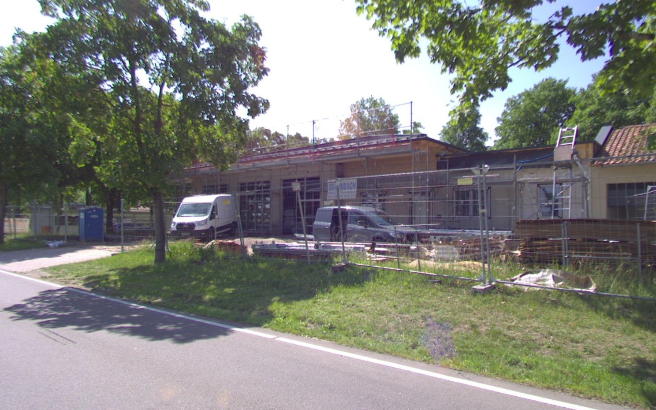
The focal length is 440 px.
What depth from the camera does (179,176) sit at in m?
12.6

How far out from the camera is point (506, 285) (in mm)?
6985

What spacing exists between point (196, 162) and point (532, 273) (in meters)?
9.70

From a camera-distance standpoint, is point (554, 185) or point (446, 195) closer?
point (554, 185)

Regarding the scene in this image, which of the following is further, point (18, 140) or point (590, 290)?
point (18, 140)

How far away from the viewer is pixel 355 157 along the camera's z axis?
71.2 feet

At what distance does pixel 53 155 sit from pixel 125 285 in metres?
16.1

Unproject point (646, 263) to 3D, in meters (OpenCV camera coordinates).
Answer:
(4.60, 0.83, 6.26)

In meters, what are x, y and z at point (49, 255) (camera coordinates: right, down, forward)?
(-11.36, 2.03, 18.19)

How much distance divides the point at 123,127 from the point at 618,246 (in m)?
11.8

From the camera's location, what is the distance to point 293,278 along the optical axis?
9.33 metres

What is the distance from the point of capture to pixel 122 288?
10483 mm

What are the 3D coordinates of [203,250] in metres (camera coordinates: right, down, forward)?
(-3.78, 1.33, 13.41)

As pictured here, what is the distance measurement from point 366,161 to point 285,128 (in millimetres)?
5686

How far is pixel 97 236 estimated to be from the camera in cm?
2838

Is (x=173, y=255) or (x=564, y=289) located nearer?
(x=564, y=289)

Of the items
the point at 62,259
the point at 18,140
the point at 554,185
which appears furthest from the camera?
the point at 18,140

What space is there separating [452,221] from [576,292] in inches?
608

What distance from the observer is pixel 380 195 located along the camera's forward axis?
80.1ft

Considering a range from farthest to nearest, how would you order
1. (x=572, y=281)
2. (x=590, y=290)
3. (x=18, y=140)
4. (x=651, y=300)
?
(x=18, y=140)
(x=572, y=281)
(x=590, y=290)
(x=651, y=300)

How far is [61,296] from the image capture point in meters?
9.27

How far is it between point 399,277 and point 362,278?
744 mm

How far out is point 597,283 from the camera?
256 inches
